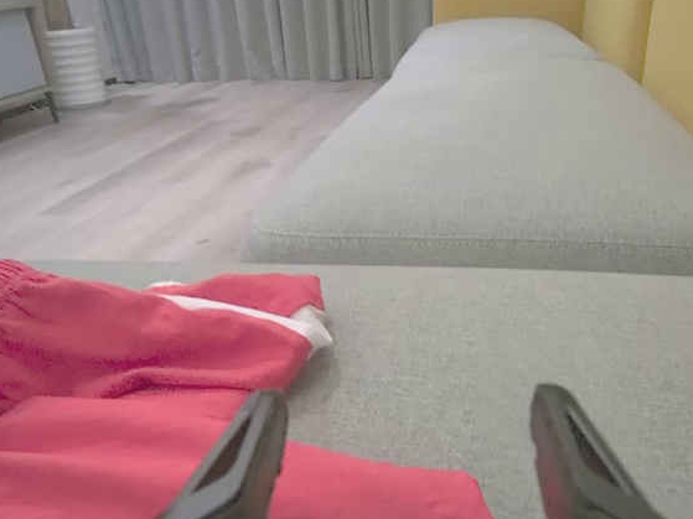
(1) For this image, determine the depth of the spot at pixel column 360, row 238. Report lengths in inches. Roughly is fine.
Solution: Approx. 24 in.
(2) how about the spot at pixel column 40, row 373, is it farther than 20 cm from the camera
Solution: Yep.
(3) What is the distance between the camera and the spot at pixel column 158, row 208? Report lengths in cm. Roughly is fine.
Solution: Approx. 180 cm.
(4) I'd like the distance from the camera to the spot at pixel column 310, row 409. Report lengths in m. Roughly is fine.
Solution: Approx. 0.27 m.
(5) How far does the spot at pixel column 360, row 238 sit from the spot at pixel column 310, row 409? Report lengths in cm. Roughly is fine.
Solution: Approx. 35 cm.
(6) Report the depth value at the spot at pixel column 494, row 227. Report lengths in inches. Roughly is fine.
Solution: Approx. 23 in.
